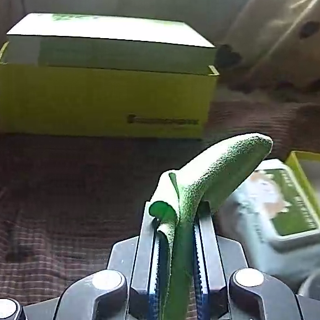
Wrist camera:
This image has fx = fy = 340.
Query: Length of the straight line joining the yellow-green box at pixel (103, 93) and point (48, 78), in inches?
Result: 2.7 inches
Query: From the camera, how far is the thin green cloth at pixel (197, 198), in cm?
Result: 11.6 centimetres
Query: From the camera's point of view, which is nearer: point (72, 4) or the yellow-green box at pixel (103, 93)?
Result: the yellow-green box at pixel (103, 93)
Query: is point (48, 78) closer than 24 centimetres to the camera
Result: no
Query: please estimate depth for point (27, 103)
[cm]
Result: 38.3 centimetres
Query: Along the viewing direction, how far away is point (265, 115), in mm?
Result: 490 millimetres
